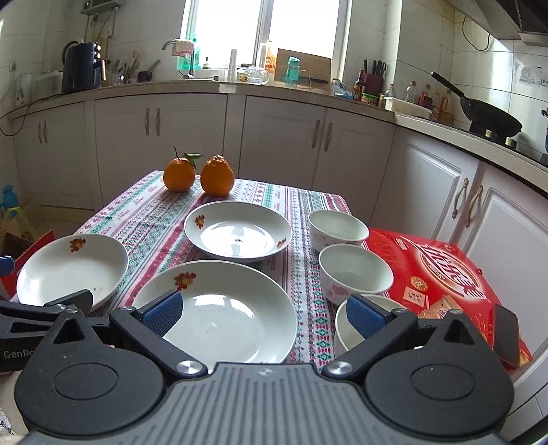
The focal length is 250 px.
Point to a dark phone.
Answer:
[507, 335]

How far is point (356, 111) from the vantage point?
41.65 inches

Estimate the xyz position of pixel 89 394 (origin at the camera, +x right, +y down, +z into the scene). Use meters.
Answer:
(-0.039, 0.036, 0.038)

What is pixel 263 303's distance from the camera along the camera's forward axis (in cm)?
30.7

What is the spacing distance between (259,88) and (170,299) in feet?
3.738

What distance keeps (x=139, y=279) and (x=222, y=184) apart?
0.313 m

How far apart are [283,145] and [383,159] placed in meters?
0.535

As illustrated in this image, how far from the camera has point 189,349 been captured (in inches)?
9.78

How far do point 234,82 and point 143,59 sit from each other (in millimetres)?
903

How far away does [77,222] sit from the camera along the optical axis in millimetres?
1385

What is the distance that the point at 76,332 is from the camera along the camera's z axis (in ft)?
0.217

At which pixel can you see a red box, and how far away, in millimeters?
[445, 274], 452 millimeters

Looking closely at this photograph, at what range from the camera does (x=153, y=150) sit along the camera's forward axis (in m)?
1.184

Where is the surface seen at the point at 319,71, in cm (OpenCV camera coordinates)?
(34.2, -103.6, 135.1)

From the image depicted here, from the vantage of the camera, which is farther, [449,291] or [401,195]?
[401,195]

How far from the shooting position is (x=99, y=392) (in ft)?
0.130

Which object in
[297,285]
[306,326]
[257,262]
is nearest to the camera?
[306,326]

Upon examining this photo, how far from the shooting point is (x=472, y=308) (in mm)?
364

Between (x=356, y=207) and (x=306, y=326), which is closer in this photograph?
(x=306, y=326)
